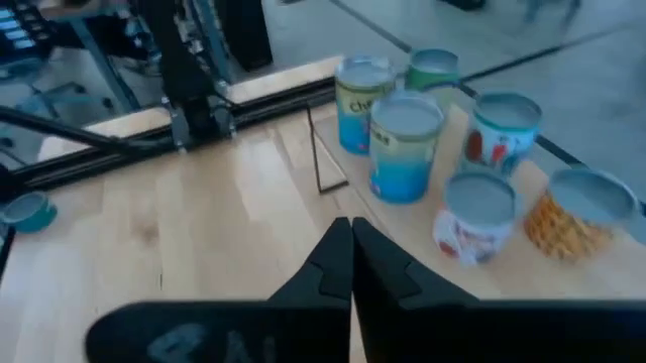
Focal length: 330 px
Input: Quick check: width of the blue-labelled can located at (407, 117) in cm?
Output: Approximately 5.9 centimeters
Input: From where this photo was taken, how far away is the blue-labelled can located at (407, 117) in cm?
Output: Approximately 30.1 centimeters
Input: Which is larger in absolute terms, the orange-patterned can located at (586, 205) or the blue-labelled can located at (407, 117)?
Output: The blue-labelled can
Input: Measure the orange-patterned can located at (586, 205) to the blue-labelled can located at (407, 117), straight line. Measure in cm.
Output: Approximately 16.7 centimeters
